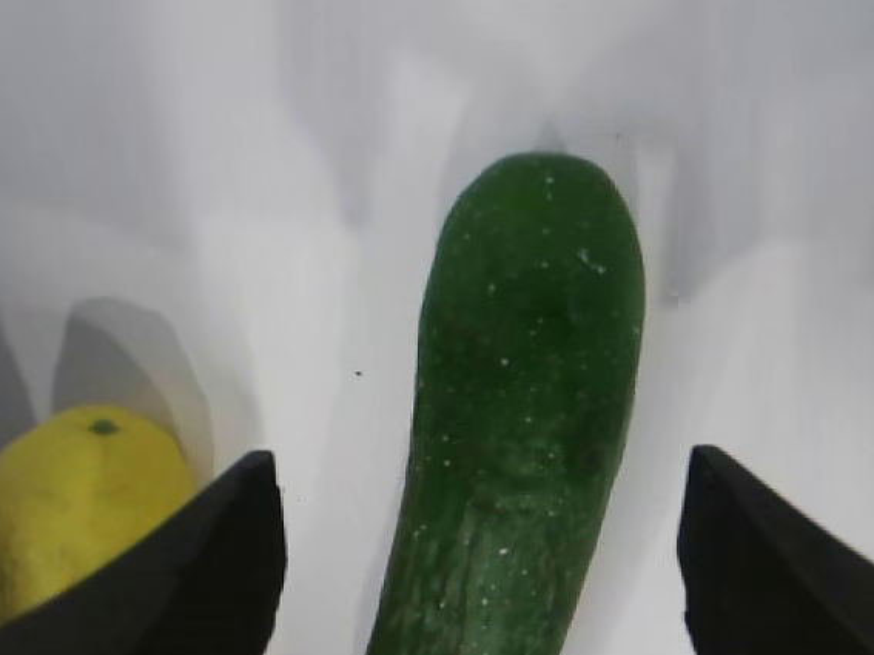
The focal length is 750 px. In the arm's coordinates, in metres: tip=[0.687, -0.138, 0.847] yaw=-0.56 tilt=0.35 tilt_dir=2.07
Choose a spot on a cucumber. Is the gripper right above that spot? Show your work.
Cucumber: at (520, 463)
Going straight down, the gripper lands at: (501, 462)
Offset right in the image: about 0.003 m
Offset up in the image: about 0.001 m
Image right, in the arm's axes = (cos(yaw), sin(yaw)) = (cos(-0.56), sin(-0.56)) = (0.847, -0.531)
Image up, in the arm's axes = (-sin(yaw), cos(yaw)) = (0.531, 0.847)
Move = offset right * image right + offset up * image up = 0.003 * (0.847, -0.531) + 0.001 * (0.531, 0.847) = (0.003, -0.001) m
Target = tip + move = (0.687, -0.138) + (0.003, -0.001) = (0.690, -0.139) m
Distance to move = sqrt(0.003^2 + (-0.001)^2) = 0.003 m
Lined up (within 0.02 m)? 0.003 < 0.02, so yes
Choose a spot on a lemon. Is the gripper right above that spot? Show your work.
Lemon: at (73, 501)
Going straight down, the gripper lands at: (501, 462)
Offset right in the image: about -0.096 m
Offset up in the image: about -0.020 m
Image right, in the arm's axes = (cos(yaw), sin(yaw)) = (cos(-0.56), sin(-0.56)) = (0.847, -0.531)
Image up, in the arm's axes = (-sin(yaw), cos(yaw)) = (0.531, 0.847)
Move = offset right * image right + offset up * image up = -0.096 * (0.847, -0.531) + (-0.020) * (0.531, 0.847) = (-0.092, 0.034) m
Target = tip + move = (0.687, -0.138) + (-0.092, 0.034) = (0.595, -0.104) m
Distance to move = sqrt((-0.092)^2 + 0.034^2) = 0.098 m
Lined up (within 0.02 m)? 0.098 >= 0.02, so no
